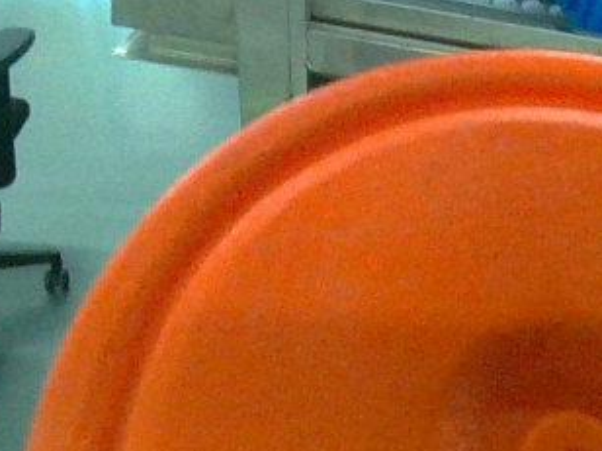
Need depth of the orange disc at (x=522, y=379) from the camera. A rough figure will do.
8 cm
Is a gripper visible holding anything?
no gripper fingers are clearly visible
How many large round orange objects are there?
one
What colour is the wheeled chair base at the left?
black
